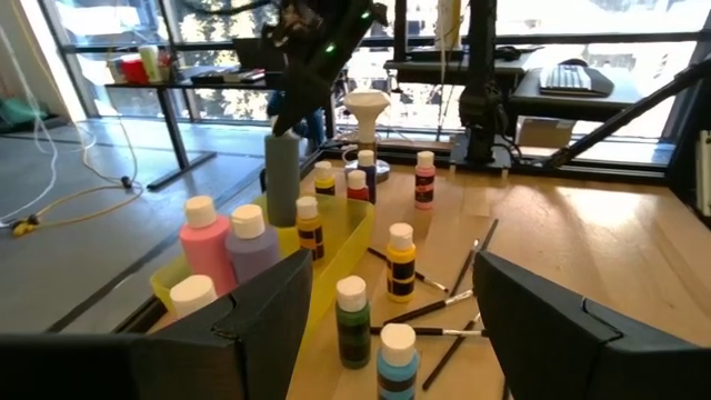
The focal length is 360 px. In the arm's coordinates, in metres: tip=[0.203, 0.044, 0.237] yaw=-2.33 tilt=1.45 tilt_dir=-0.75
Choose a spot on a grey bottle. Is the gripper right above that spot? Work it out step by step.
Grey bottle: pixel (282, 178)
Spot straight below the gripper: below the image
Offset right in the image: about -0.123 m
Offset up in the image: about 0.382 m
Image right, in the arm's axes = (cos(yaw), sin(yaw)) = (cos(-2.33), sin(-2.33)) = (-0.688, -0.725)
Image up, in the arm's axes = (-sin(yaw), cos(yaw)) = (0.725, -0.688)
Move = offset right * image right + offset up * image up = -0.123 * (-0.688, -0.725) + 0.382 * (0.725, -0.688) = (0.362, -0.174) m
Target = tip + move = (0.203, 0.044) + (0.362, -0.174) = (0.565, -0.130) m
Distance to move = sqrt(0.362^2 + (-0.174)^2) = 0.402 m
Lined up (within 0.02 m)? 0.402 >= 0.02, so no
